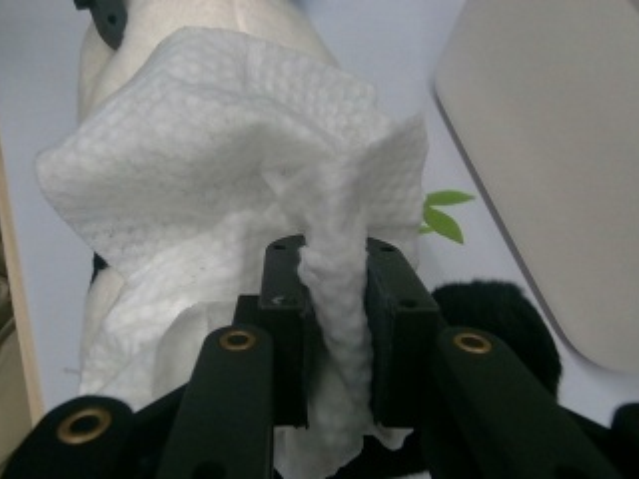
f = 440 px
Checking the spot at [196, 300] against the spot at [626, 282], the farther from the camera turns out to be the spot at [626, 282].
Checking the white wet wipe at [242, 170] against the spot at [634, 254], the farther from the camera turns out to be the spot at [634, 254].
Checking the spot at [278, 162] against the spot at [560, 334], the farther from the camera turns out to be the spot at [560, 334].
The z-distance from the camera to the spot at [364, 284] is eighty-nine millimetres.
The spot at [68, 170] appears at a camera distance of one hundred two millimetres.
